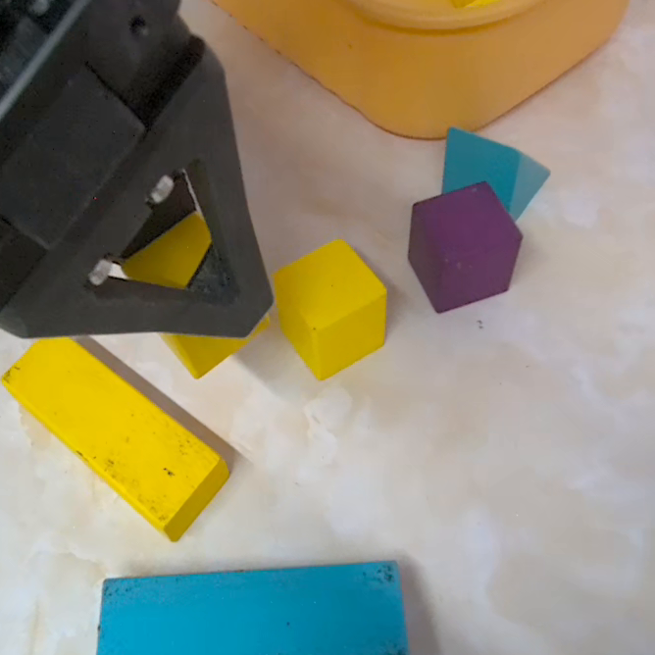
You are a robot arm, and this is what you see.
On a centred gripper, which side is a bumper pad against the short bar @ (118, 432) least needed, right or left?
right
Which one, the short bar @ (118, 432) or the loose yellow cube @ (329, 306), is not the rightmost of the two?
the short bar
